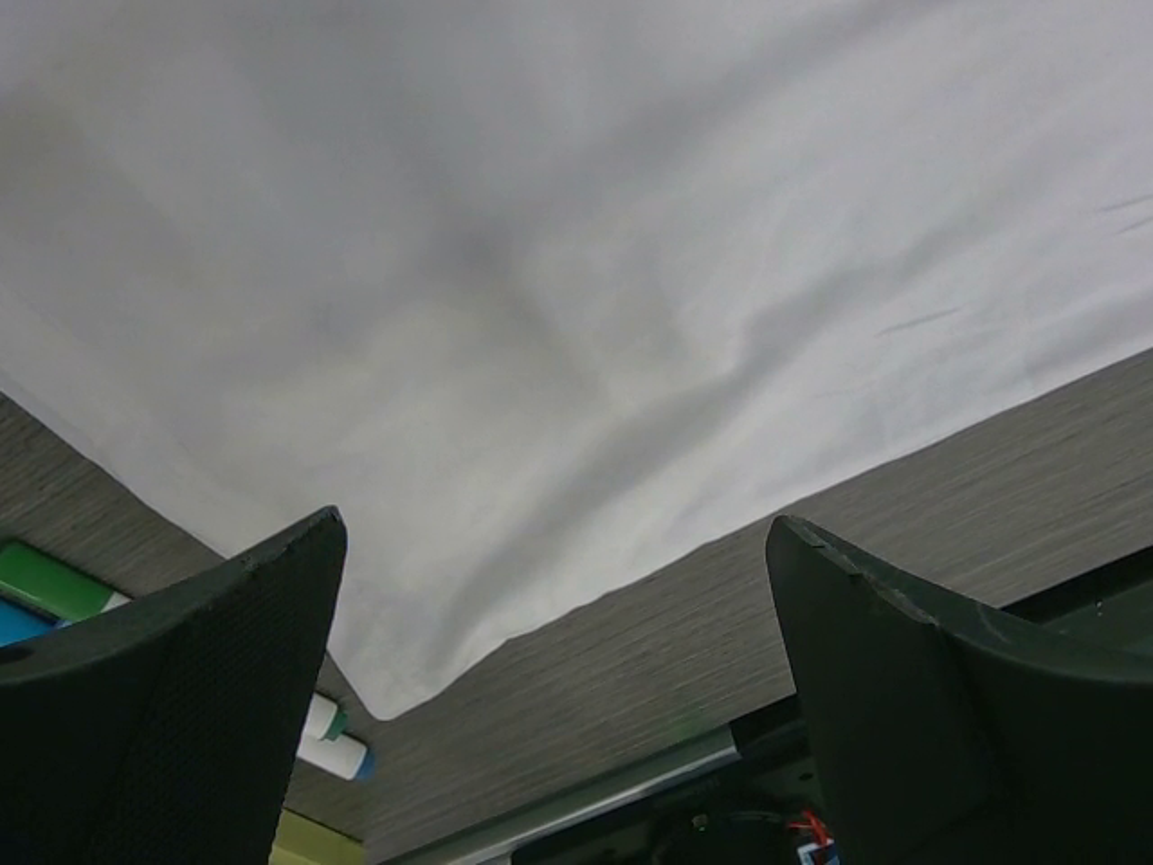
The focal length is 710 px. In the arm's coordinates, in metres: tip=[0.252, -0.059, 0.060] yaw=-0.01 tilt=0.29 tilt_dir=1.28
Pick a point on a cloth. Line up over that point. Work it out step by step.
Cloth: pixel (550, 287)
Spot straight below the gripper: (548, 402)
Gap right in the picture ≈ 0.001 m
Gap up in the picture ≈ 0.033 m
Picture right, in the arm's axes = (cos(yaw), sin(yaw)) = (cos(-0.01), sin(-0.01)) = (1.000, -0.010)
Picture up, in the arm's axes = (-sin(yaw), cos(yaw)) = (0.010, 1.000)
Move = gap right * picture right + gap up * picture up = 0.001 * (1.000, -0.010) + 0.033 * (0.010, 1.000) = (0.001, 0.033) m
Goal = tip + move = (0.252, -0.059) + (0.001, 0.033) = (0.253, -0.026) m
Length of the move = sqrt(0.001^2 + 0.033^2) = 0.033 m
Lined up to begin with (within 0.02 m)? 0.033 >= 0.02, so no
